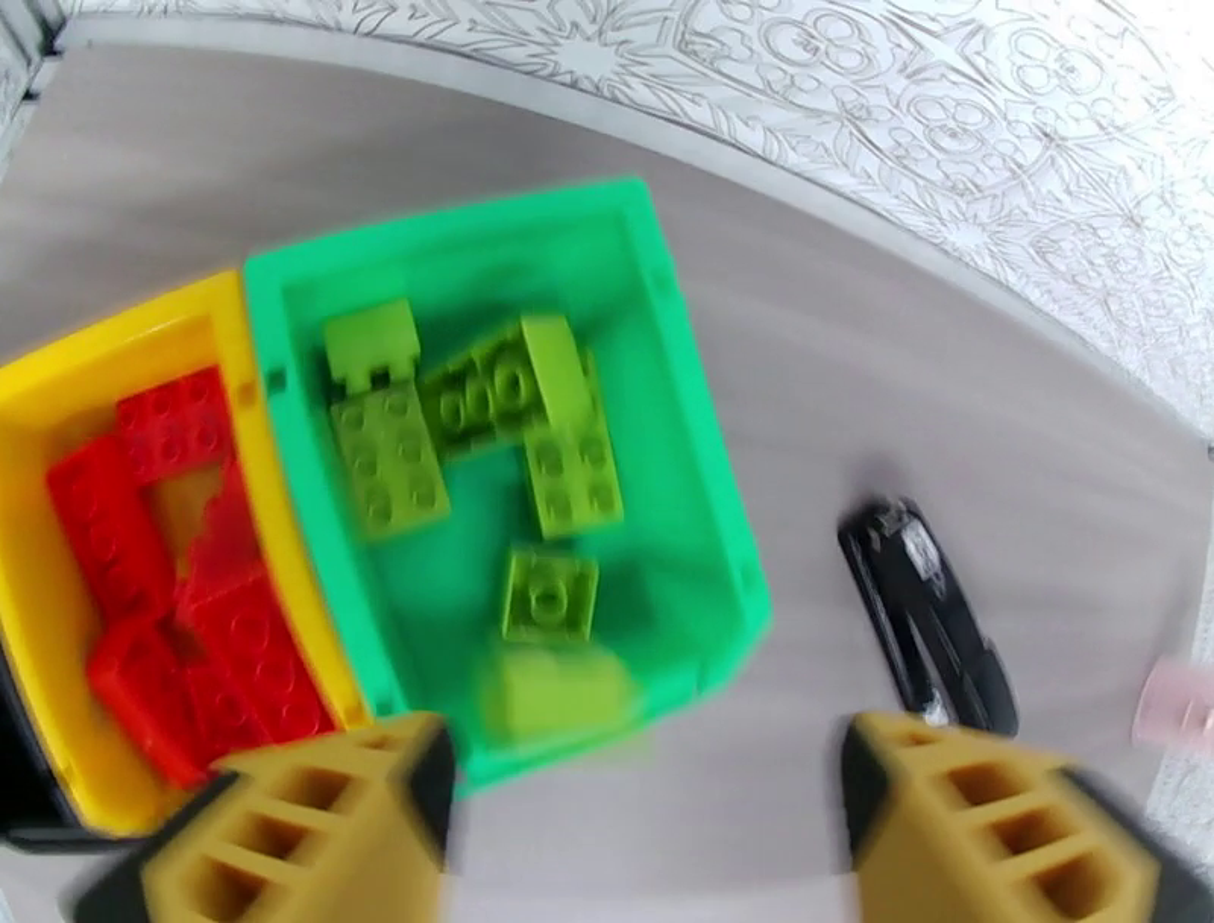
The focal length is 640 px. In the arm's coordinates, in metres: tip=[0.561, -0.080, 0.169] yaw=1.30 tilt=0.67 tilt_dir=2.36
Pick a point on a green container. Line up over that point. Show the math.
Green container: at (415, 597)
Spot straight below the gripper: (481, 619)
Gap right in the image ≈ -0.025 m
Gap up in the image ≈ 0.008 m
Image right, in the arm's axes = (cos(yaw), sin(yaw)) = (cos(1.30), sin(1.30)) = (0.267, 0.964)
Image up, in the arm's axes = (-sin(yaw), cos(yaw)) = (-0.964, 0.267)
Move = gap right · image right + gap up · image up = -0.025 · (0.267, 0.964) + 0.008 · (-0.964, 0.267) = (-0.014, -0.022) m
New position = tip + move = (0.561, -0.080) + (-0.014, -0.022) = (0.547, -0.102) m
Distance to move = √((-0.014)² + (-0.022)²) = 0.026 m
Lined up before the move (within 0.02 m)? 0.026 ≥ 0.02, so no
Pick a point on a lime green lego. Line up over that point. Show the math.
Lime green lego: at (393, 472)
Spot straight below the gripper: (481, 619)
Gap right in the image ≈ -0.033 m
Gap up in the image ≈ 0.053 m
Image right, in the arm's axes = (cos(yaw), sin(yaw)) = (cos(1.30), sin(1.30)) = (0.267, 0.964)
Image up, in the arm's axes = (-sin(yaw), cos(yaw)) = (-0.964, 0.267)
Move = gap right · image right + gap up · image up = -0.033 · (0.267, 0.964) + 0.053 · (-0.964, 0.267) = (-0.060, -0.018) m
New position = tip + move = (0.561, -0.080) + (-0.060, -0.018) = (0.501, -0.098) m
Distance to move = √((-0.060)² + (-0.018)²) = 0.063 m
Lined up before the move (within 0.02 m)? 0.063 ≥ 0.02, so no
